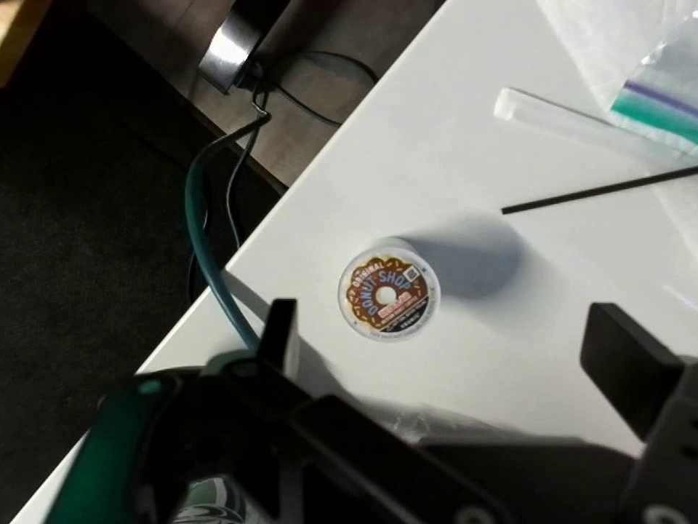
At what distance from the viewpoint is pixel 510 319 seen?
0.304 metres

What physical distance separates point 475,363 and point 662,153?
0.147m

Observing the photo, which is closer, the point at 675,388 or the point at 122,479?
the point at 122,479

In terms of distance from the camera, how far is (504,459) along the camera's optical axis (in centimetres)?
9.2

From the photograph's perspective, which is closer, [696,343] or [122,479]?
[122,479]

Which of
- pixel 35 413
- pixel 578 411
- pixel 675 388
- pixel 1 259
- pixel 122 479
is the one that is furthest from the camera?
pixel 35 413

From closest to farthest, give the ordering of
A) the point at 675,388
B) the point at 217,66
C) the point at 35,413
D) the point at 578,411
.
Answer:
1. the point at 675,388
2. the point at 578,411
3. the point at 217,66
4. the point at 35,413

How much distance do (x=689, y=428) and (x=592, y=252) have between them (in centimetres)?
21.3

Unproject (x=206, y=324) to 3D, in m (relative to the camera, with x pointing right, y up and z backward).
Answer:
(-0.087, -0.038, -0.324)

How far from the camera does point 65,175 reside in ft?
3.985

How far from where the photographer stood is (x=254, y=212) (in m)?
1.184

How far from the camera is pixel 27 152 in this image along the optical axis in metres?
1.208

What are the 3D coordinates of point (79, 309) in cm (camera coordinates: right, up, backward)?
(-66.9, -11.8, -131.4)

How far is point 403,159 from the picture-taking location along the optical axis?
28.4 centimetres

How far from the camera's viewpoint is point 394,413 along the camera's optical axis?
1.084 ft

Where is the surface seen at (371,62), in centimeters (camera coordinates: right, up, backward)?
(4.4, 40.4, -108.5)

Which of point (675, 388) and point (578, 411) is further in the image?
point (578, 411)

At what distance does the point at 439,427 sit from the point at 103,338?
1.207 m

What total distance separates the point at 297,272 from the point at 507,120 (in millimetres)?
140

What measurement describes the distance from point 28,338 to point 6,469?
0.423 m

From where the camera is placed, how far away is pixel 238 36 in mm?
999

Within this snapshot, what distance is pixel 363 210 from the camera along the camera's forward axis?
0.294 metres

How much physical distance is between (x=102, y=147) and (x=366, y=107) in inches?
42.58
